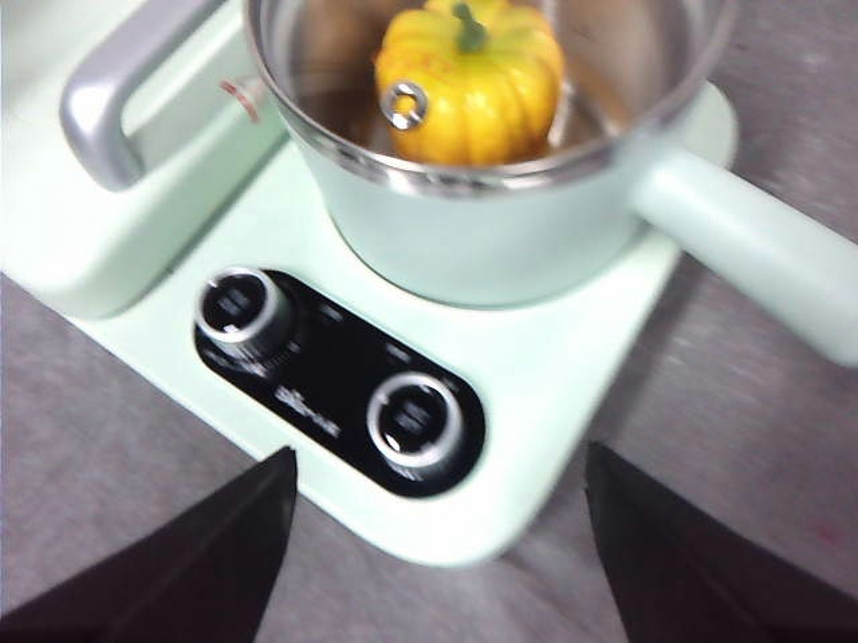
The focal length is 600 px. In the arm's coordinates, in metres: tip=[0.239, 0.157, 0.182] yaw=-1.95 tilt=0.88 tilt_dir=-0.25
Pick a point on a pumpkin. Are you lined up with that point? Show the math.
Pumpkin: at (471, 82)
Where the gripper would land, going straight down: (482, 542)
Error right in the picture ~ 0.006 m
Error up in the picture ~ 0.153 m
Picture right, in the arm's axes = (cos(yaw), sin(yaw)) = (cos(-1.95), sin(-1.95)) = (-0.370, -0.929)
Picture up, in the arm's axes = (-sin(yaw), cos(yaw)) = (0.929, -0.370)
Move = error right * picture right + error up * picture up = 0.006 * (-0.370, -0.929) + 0.153 * (0.929, -0.370) = (0.140, -0.062) m
Goal = tip + move = (0.239, 0.157) + (0.140, -0.062) = (0.379, 0.095) m
Distance to move = sqrt(0.140**2 + (-0.062)**2) = 0.153 m
Lined up (within 0.02 m)? 0.153 >= 0.02, so no
